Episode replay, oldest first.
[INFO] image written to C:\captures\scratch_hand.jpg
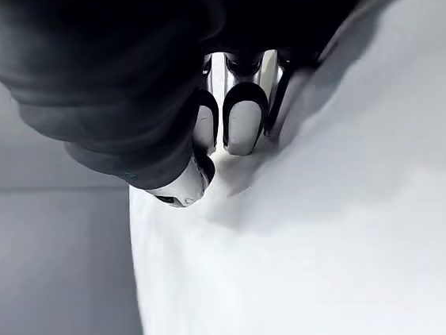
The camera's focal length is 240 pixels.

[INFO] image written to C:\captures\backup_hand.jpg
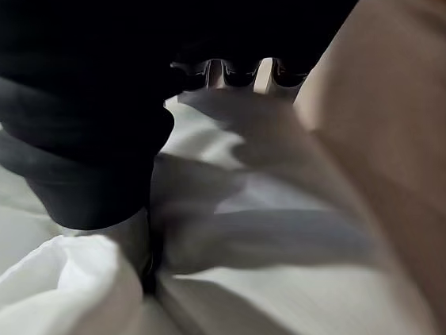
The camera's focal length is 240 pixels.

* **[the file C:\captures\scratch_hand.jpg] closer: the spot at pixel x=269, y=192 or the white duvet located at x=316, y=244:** The white duvet located at x=316, y=244
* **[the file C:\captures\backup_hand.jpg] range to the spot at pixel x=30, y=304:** 5.7 centimeters
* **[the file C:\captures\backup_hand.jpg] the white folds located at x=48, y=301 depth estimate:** 6.0 centimeters
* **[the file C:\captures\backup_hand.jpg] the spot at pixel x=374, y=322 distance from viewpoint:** 10.7 centimeters
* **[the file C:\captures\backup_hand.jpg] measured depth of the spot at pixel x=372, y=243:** 12.7 centimeters
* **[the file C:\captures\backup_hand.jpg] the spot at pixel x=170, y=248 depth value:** 9.1 centimeters
